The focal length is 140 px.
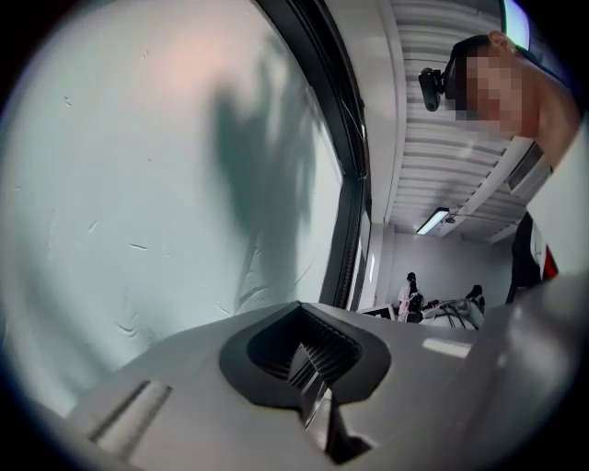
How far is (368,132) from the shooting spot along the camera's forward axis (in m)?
1.115

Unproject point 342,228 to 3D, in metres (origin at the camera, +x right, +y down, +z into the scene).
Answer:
(0.192, -0.026, 0.550)

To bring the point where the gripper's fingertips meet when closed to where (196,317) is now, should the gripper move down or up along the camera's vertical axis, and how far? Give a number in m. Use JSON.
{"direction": "down", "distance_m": 0.042}

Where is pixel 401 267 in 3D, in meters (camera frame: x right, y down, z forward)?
(2.644, 0.805, 2.942)

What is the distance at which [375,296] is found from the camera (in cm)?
278.2

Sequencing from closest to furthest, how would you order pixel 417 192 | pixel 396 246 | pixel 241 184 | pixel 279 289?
1. pixel 241 184
2. pixel 279 289
3. pixel 417 192
4. pixel 396 246

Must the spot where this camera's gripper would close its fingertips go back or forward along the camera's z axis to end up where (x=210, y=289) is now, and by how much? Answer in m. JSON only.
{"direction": "forward", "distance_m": 0.032}

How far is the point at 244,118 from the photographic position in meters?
0.150

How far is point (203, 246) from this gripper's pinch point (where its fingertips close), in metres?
0.117

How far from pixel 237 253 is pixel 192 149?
13.2 centimetres

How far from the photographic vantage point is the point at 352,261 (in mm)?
516

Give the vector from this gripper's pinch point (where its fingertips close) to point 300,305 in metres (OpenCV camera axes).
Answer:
(-0.004, 0.000, -0.012)

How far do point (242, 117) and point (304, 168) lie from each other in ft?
0.596

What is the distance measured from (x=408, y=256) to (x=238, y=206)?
4.073 meters

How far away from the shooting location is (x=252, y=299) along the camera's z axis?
20.5 cm

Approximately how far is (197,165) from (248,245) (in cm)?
11.9

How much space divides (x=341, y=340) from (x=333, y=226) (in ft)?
1.706

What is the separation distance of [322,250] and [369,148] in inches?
59.71

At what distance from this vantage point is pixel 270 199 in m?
0.219

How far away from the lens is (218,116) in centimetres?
12.0

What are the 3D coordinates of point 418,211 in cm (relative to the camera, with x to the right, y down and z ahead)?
(256.3, -50.3, 233.9)

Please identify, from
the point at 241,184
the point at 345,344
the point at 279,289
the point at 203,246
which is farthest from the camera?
the point at 279,289

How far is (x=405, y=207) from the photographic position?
7.893ft

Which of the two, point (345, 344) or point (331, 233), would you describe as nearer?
point (345, 344)

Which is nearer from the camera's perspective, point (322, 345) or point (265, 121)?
point (322, 345)

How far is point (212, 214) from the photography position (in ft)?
0.456

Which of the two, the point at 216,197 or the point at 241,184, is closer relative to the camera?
the point at 216,197
